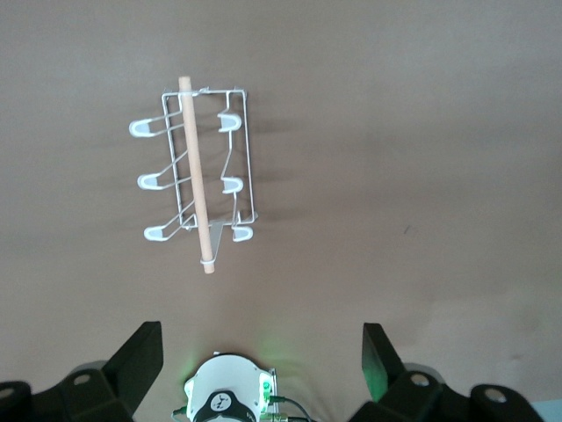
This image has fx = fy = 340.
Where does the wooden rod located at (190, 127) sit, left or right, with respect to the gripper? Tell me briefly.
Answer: Confirmed: left.
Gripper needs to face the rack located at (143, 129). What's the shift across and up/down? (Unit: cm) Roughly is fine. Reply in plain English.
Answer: 16 cm left and 14 cm up in the end effector's frame.
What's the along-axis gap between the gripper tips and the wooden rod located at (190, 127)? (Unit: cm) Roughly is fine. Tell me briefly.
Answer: Close to 25 cm.
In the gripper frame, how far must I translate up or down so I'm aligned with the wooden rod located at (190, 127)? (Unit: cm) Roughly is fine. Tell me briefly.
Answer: The wooden rod located at (190, 127) is 14 cm up.
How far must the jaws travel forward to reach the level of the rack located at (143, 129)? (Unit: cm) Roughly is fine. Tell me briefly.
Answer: That'd be 27 cm.
